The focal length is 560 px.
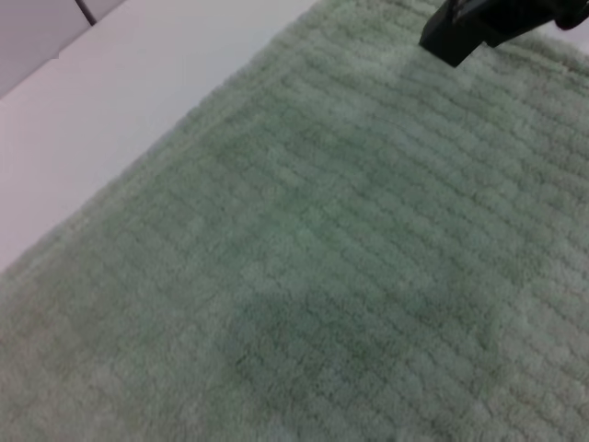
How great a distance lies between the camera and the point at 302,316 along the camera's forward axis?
8.98 inches

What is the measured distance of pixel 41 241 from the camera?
0.895 feet

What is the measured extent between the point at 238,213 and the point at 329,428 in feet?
0.332

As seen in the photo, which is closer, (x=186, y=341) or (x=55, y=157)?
(x=186, y=341)

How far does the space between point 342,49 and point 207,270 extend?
13.5 centimetres

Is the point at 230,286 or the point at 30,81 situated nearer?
the point at 230,286

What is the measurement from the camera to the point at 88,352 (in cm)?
23.8

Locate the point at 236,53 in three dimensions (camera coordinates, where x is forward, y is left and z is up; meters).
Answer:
(0.312, 0.029, 0.094)

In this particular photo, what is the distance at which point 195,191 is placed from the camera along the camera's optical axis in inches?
10.50

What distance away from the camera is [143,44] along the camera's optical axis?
331 millimetres

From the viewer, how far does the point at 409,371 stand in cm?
21.1

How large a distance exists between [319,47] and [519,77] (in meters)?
0.099

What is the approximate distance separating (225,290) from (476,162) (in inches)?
4.81

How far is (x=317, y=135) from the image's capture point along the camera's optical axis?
0.268m

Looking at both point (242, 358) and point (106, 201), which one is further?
point (106, 201)

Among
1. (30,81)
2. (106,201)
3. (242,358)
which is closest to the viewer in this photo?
(242,358)

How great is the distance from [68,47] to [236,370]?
0.769 feet

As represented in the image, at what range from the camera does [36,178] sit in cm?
29.6

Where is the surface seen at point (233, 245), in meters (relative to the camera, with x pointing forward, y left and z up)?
(0.249, 0.025, -0.010)

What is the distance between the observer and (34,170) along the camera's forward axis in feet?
0.982

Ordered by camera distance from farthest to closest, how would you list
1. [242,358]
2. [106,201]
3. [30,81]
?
[30,81] > [106,201] > [242,358]

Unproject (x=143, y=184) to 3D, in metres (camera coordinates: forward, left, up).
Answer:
(0.276, 0.071, 0.019)

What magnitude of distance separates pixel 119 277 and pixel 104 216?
0.036 m
